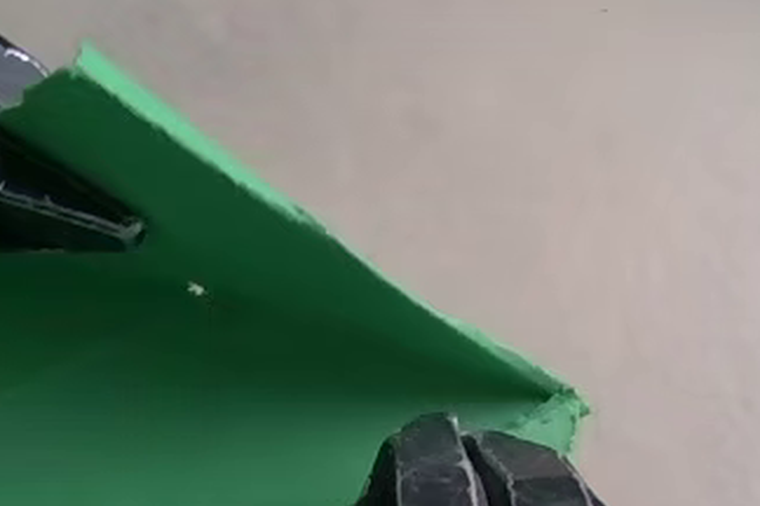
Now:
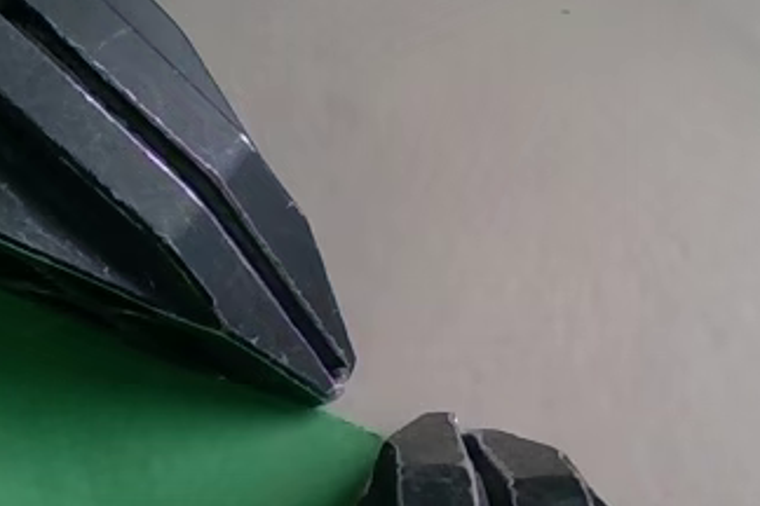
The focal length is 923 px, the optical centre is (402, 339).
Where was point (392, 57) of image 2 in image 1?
[458, 74]
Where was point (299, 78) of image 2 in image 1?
[382, 105]
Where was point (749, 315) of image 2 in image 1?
out of view
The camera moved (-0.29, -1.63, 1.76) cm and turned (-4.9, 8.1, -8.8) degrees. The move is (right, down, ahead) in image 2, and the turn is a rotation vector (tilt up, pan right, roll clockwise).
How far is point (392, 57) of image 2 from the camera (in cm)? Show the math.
Same point in image 1: (458, 74)
Lens distortion: small
Without the rotation = (458, 74) rotated by (4.9, -8.1, 8.8) degrees = (375, -11)
Parallax in y = -11 - 57 = -68 px
Pixels from centre = -11 - 339 = -350 px
Depth = (focal length · move down - pixels from centre · move ahead) / parallax = (923 · (-1.63) - (-350) · 1.76) / (-68) = (-1504.49 - (-616)) / (-68) = -888.49 / (-68) = 13.1 cm
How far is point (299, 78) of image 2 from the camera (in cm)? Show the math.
Same point in image 1: (382, 105)
Lens distortion: small
Without the rotation = (382, 105) rotated by (4.9, -8.1, 8.8) degrees = (292, 6)
Parallax in y = 6 - 78 = -72 px
Pixels from centre = 6 - 339 = -333 px
Depth = (focal length · move down - pixels from centre · move ahead) / parallax = (923 · (-1.63) - (-333) · 1.76) / (-72) = (-1504.49 - (-586.08)) / (-72) = -918.41 / (-72) = 12.8 cm
